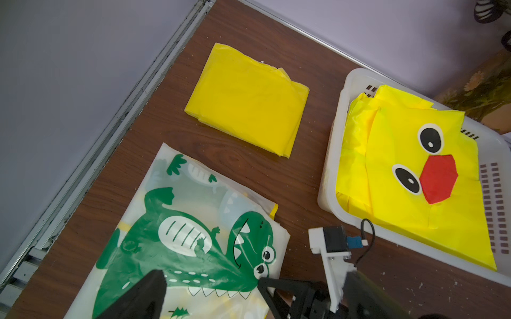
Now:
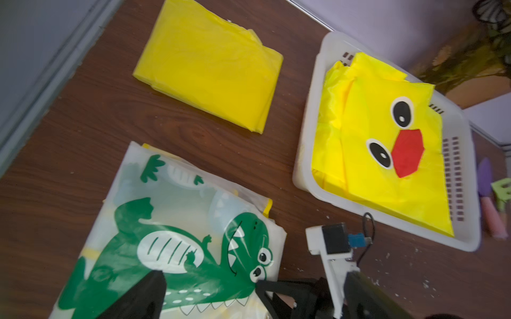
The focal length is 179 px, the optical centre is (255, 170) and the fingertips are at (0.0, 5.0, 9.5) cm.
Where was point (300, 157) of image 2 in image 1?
[324, 180]
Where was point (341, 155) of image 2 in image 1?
[366, 179]
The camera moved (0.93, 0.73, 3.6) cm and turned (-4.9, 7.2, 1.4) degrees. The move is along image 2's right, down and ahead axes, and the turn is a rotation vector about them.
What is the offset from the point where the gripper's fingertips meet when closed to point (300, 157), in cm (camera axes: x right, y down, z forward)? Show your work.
In image 1: (324, 180)
Lens distortion: small
Corrected for the turn = (324, 180) rotated by (4.9, -7.2, -1.4) degrees = (299, 163)
Disparity in y = 163 − 157 = 6 px, too small to triangulate
Depth ≈ 24.7 cm
Right of the camera = (x − centre x) × depth / focal length = (300 − 255) × 24.7 / 179 = 6.2 cm
Down from the camera = (y − centre y) × depth / focal length = (157 − 170) × 24.7 / 179 = -1.8 cm
Offset = (right, down, depth) − fingertips = (6.2, -1.8, 24.7) − (0.0, 5.0, 9.5) = (6.2, -6.8, 15.2) cm
Would the fingertips close on that exact spot? no
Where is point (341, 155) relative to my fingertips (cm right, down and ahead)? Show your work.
In image 1: (366, 179)
Lens distortion: small
Corrected for the turn = (366, 179) rotated by (4.9, -7.2, -1.4) degrees = (337, 161)
Disparity in y = 161 − 155 = 6 px, too small to triangulate
Depth ≈ 30.0 cm
Right of the camera = (x − centre x) × depth / focal length = (341 − 255) × 30.0 / 179 = 14.4 cm
Down from the camera = (y − centre y) × depth / focal length = (155 − 170) × 30.0 / 179 = -2.5 cm
Offset = (right, down, depth) − fingertips = (14.4, -2.5, 30.0) − (0.0, 5.0, 9.5) = (14.4, -7.5, 20.5) cm
Would the fingertips close on that exact spot? no
